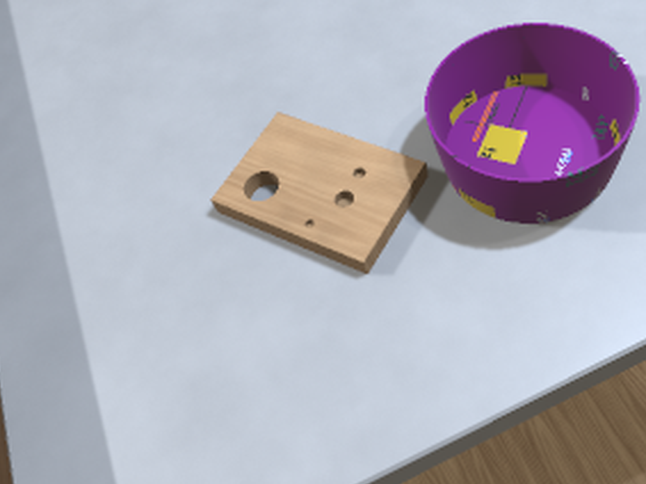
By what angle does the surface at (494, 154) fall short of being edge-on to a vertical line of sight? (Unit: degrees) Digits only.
90
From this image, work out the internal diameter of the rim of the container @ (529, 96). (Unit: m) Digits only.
0.116
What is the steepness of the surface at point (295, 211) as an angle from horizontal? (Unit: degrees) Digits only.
1
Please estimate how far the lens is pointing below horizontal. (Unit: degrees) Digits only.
55
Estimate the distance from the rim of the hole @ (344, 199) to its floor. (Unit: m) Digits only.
0.007
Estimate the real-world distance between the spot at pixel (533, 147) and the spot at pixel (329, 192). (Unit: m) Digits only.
0.129
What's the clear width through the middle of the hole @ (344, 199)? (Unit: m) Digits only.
0.012
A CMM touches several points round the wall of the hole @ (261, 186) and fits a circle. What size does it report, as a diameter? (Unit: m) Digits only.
0.023
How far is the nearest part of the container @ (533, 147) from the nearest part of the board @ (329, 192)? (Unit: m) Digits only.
0.009
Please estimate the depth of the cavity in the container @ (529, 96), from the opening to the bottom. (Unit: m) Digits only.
0.046
